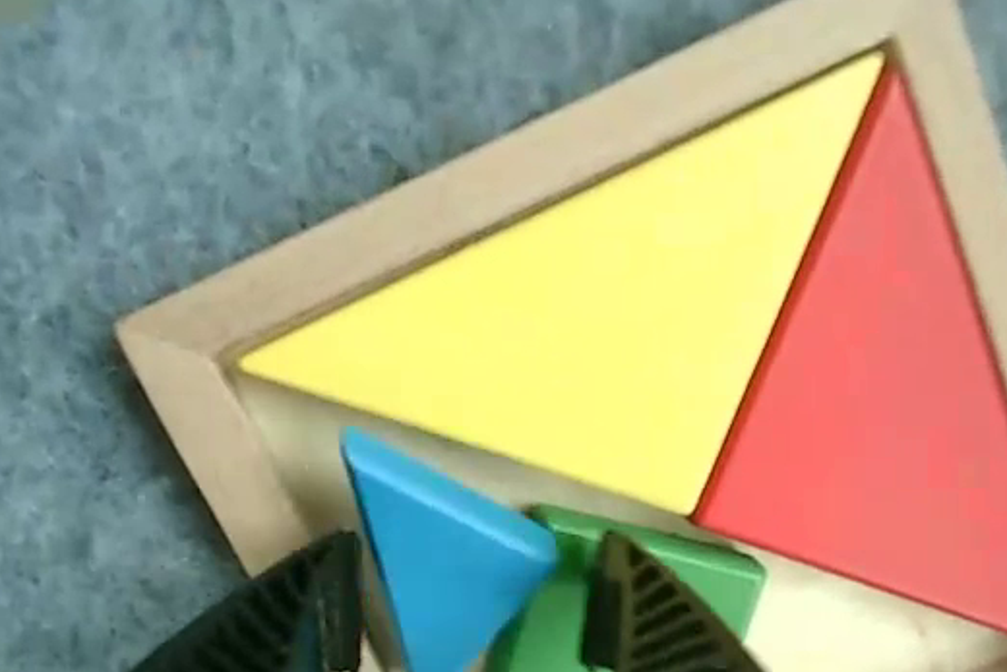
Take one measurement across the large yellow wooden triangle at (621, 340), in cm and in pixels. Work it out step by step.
Real size ~ 4.7 cm
Edge pixels: (556, 203), (696, 499)
Size in pixels = sqrt((696 - 556)**2 + (499 - 203)**2) = 327 px
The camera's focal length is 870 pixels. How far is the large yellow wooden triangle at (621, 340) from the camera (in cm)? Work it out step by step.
Depth = focal length * real size / size in pixels = 870 * 4.7 / 327 = 12.5 cm
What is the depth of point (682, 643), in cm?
9.7
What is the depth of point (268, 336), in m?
0.12
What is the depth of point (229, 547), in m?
0.14
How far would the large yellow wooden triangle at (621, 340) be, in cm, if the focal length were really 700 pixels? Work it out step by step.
Depth = focal length * real size / size in pixels = 700 * 4.7 / 327 = 10.1 cm
